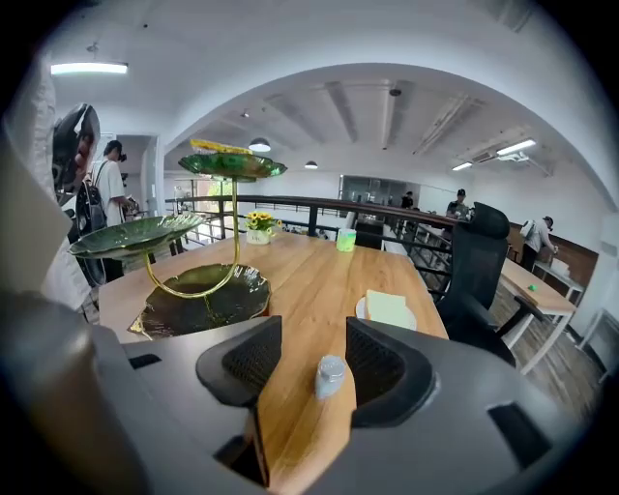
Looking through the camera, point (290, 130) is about 448 cm away.
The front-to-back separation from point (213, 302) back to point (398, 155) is 473 cm.
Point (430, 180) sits 486 cm from the camera.
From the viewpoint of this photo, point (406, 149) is 474 cm away.
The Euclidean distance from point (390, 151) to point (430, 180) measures 214 cm.
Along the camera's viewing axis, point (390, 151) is 504 cm out.
